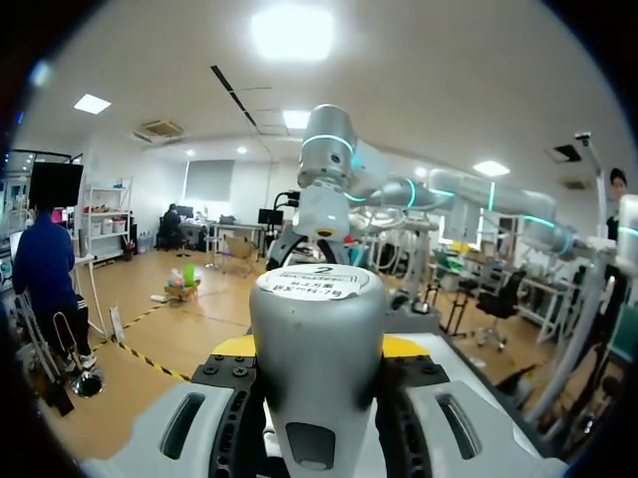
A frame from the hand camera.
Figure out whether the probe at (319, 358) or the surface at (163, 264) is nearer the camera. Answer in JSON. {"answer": "probe at (319, 358)"}
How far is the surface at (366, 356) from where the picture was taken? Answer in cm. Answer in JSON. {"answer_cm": 7}
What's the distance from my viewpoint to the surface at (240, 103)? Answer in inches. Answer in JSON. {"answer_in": 88}
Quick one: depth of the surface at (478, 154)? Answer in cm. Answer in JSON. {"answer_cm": 272}
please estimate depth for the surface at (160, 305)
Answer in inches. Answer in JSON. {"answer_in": 73}
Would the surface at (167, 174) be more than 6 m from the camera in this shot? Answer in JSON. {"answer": false}
